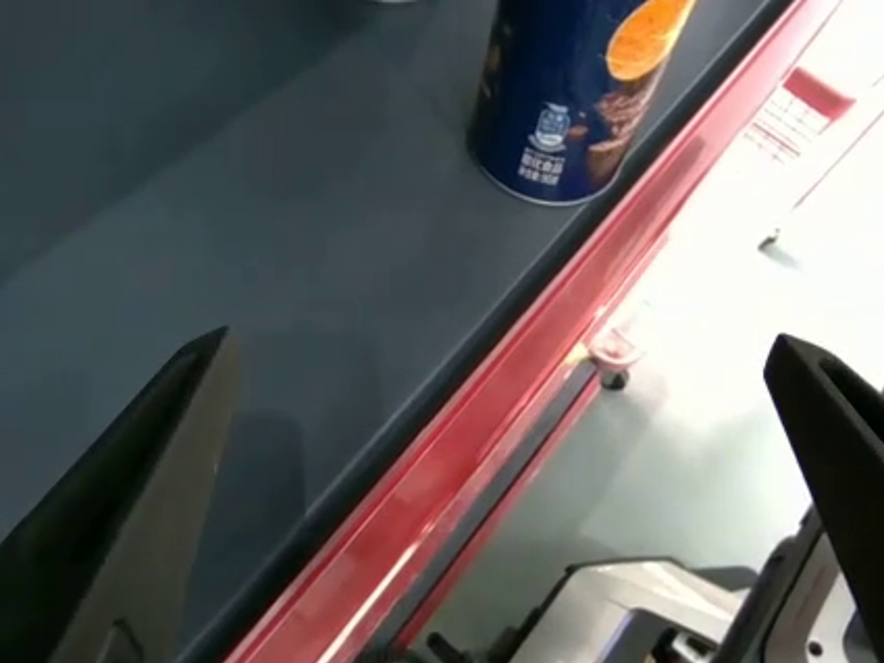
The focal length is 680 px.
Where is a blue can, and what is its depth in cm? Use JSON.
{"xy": [579, 50], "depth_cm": 21.9}
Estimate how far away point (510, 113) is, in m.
0.25
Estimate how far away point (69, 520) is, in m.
0.08
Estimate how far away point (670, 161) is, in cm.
30.3
